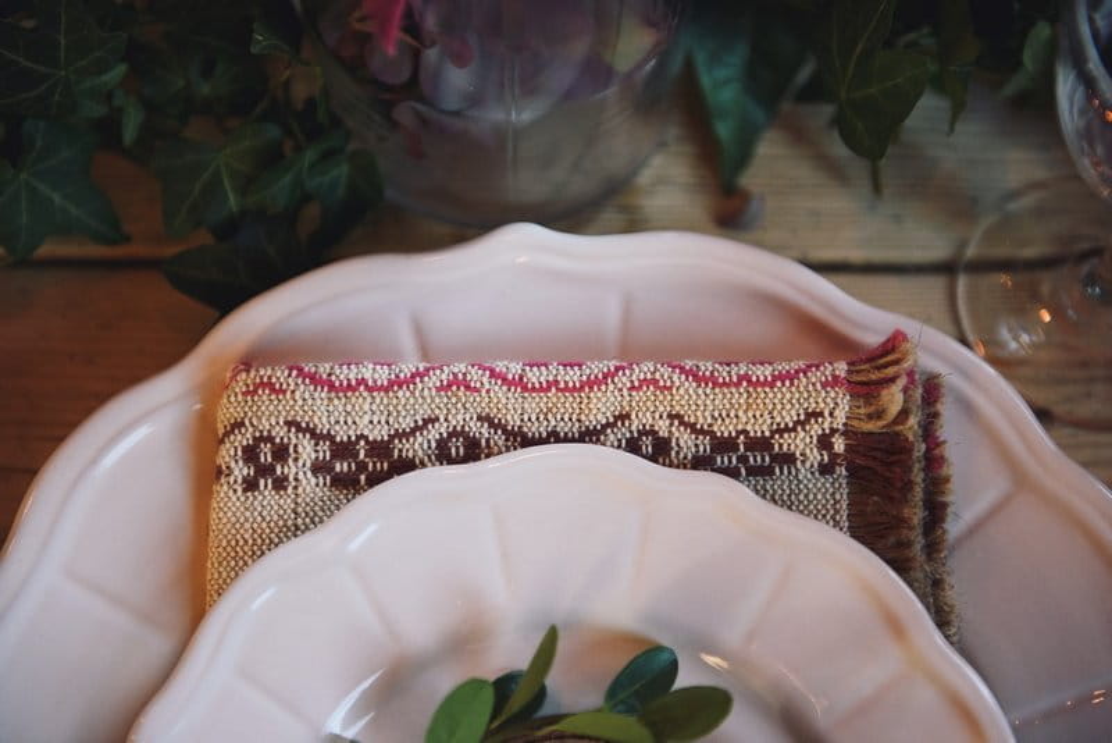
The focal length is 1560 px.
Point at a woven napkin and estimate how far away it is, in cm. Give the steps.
Location: (613, 404)
Edge pixels: (224, 437), (941, 448)
Span in the image = sqrt((941 - 224)^2 + (448 - 437)^2) = 717 px
True span ≈ 18.0 cm
Depth = focal length * true span / span in the image = 1560 * 18.0 / 717 = 39.2 cm
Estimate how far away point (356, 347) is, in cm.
41.4
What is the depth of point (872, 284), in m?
0.469
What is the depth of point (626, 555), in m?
0.385
